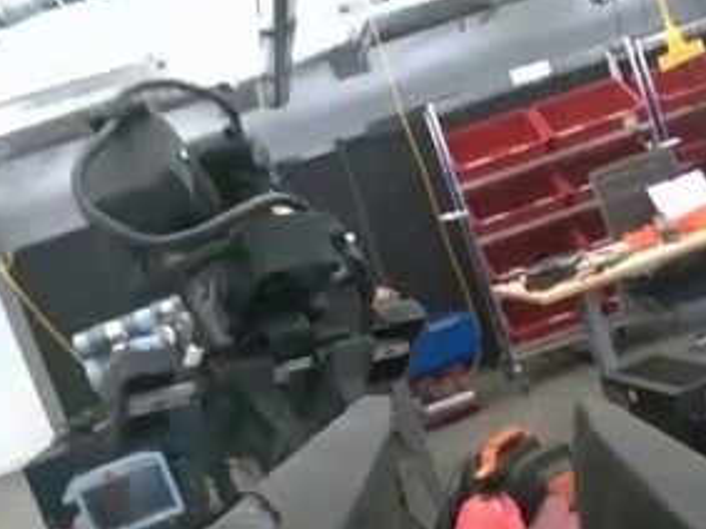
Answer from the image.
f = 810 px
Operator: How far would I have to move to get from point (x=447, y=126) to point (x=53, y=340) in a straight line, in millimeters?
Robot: Roughly 2648 millimeters.
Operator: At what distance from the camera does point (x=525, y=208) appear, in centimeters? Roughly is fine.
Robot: The camera is 447 centimeters from point (x=525, y=208).
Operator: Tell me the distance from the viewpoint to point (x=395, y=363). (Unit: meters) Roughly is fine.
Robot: Roughly 0.50 meters from the viewpoint.
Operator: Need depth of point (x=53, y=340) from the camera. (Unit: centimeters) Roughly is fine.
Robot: The camera is 491 centimeters from point (x=53, y=340).
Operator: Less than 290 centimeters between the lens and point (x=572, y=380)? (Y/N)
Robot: N
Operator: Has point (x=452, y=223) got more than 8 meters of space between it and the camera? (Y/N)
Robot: N
